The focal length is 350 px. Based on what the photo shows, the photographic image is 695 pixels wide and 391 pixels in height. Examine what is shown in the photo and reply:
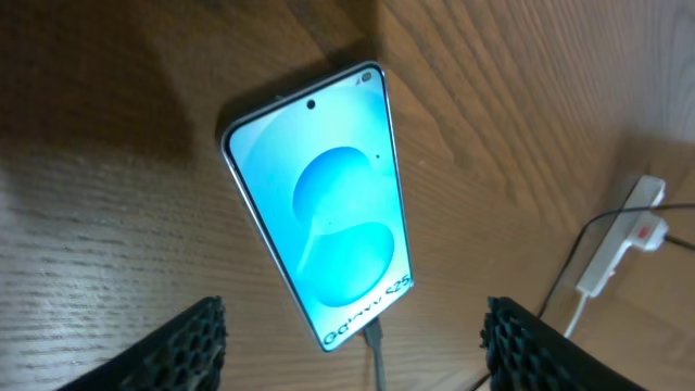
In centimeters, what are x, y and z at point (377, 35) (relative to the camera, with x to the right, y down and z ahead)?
(1.1, -6.6, 14.4)

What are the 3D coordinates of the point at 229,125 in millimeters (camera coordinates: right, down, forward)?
(-40, -23, 117)

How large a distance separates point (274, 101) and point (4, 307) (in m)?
0.10

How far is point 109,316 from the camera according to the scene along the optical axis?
121mm

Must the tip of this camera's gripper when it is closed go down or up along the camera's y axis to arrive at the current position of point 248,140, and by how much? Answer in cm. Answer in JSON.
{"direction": "up", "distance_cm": 5.3}

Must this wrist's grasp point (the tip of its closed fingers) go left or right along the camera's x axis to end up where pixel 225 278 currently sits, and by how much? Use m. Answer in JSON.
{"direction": "left", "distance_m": 0.050}

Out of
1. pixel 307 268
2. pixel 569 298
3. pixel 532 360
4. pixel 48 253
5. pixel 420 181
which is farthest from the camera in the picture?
pixel 569 298

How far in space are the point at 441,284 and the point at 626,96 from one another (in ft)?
0.94

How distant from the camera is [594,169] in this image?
0.39 metres

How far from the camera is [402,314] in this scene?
24.9 cm

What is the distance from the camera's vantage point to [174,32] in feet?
0.33

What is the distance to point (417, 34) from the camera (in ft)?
0.51

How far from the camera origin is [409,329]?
265 millimetres

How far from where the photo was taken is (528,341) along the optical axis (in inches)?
3.03

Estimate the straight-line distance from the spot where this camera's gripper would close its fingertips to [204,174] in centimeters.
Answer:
7.0

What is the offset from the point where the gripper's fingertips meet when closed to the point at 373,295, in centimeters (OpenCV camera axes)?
(1.4, 2.3, 10.5)

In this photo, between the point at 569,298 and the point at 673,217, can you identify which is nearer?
the point at 569,298

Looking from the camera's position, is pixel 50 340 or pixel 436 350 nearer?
pixel 50 340

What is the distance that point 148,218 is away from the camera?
117 millimetres

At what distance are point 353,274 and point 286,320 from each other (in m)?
0.04

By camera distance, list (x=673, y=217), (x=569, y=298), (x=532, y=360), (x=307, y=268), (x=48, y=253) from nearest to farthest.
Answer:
1. (x=532, y=360)
2. (x=48, y=253)
3. (x=307, y=268)
4. (x=569, y=298)
5. (x=673, y=217)

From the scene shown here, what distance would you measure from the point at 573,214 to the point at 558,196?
0.08m

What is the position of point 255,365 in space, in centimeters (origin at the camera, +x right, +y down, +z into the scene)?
(-4.8, 8.5, 17.7)

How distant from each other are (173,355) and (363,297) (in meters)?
0.13

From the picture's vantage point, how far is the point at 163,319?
13.5 cm

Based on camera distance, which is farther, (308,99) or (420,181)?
(420,181)

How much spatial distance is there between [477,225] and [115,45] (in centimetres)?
24.1
